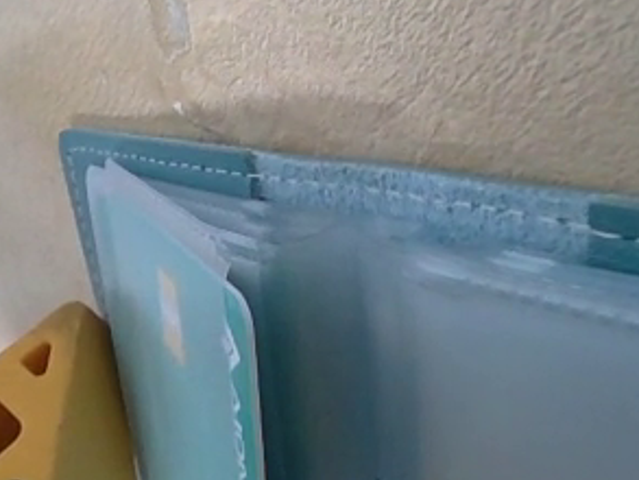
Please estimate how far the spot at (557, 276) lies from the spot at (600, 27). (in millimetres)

Roughly 20 mm.

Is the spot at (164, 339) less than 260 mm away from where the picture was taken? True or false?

true

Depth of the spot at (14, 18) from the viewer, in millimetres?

Estimated at 148 mm.

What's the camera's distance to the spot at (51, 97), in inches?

Maybe 5.8 in.

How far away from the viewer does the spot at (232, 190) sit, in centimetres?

Roughly 10.8 cm from the viewpoint.

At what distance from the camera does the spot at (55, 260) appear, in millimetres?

Roughly 169 mm from the viewpoint.

